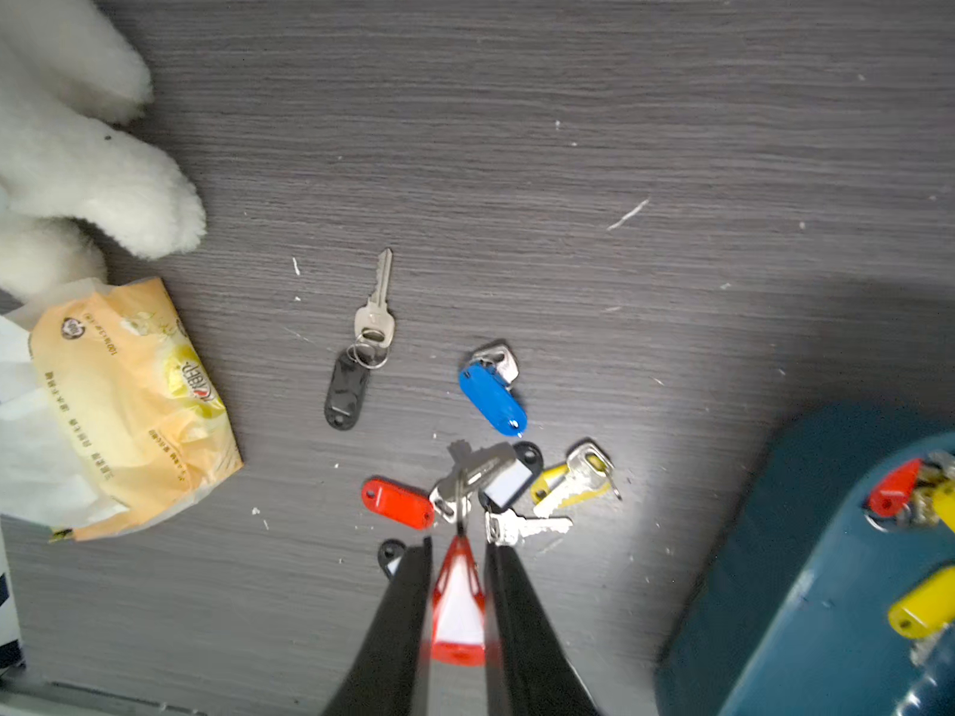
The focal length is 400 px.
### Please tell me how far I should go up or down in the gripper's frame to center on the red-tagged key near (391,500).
Move 4.2 inches down.

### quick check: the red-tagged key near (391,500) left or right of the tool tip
Hmm, left.

